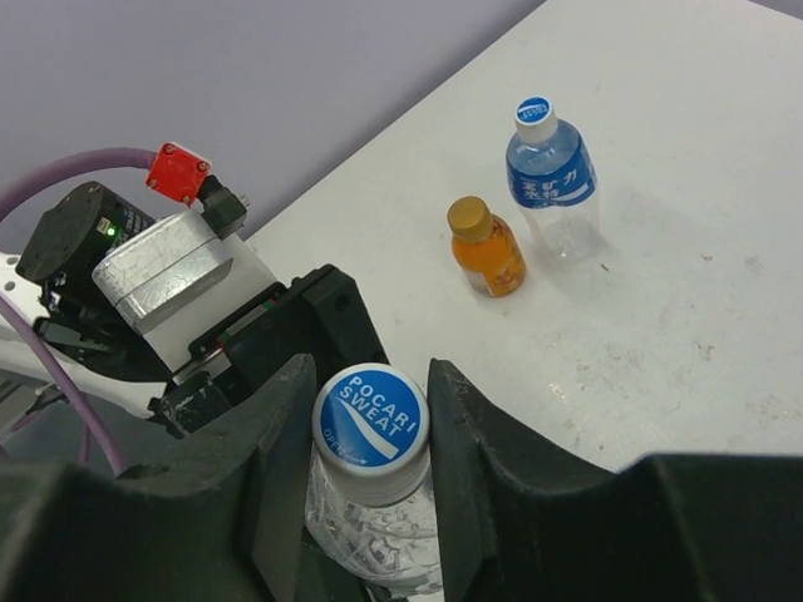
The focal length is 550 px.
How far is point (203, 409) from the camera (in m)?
0.21
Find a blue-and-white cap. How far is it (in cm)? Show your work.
Location: (372, 410)
Opposite edges: (370, 364), (370, 506)
Apparent size = 506 - 364 = 142 px
Physical size ~ 3.5 cm
Depth = focal length * physical size / apparent size = 550 * 3.5 / 142 = 13.6 cm
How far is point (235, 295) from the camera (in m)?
0.23
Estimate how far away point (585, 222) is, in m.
0.53
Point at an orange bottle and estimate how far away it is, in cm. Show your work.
Location: (486, 251)
Opposite edges: (456, 260), (511, 232)
Apparent size = sqrt((511 - 456)**2 + (260 - 232)**2) = 62 px
Physical size ~ 6.1 cm
Depth = focal length * physical size / apparent size = 550 * 6.1 / 62 = 54.1 cm
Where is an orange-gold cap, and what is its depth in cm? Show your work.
Location: (468, 212)
Opposite edges: (470, 196), (470, 241)
Apparent size = 241 - 196 = 45 px
Physical size ~ 4.4 cm
Depth = focal length * physical size / apparent size = 550 * 4.4 / 45 = 53.8 cm
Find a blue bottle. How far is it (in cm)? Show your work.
Location: (550, 163)
Opposite edges: (512, 191), (591, 165)
Apparent size = sqrt((591 - 512)**2 + (191 - 165)**2) = 83 px
Physical size ~ 6.9 cm
Depth = focal length * physical size / apparent size = 550 * 6.9 / 83 = 45.7 cm
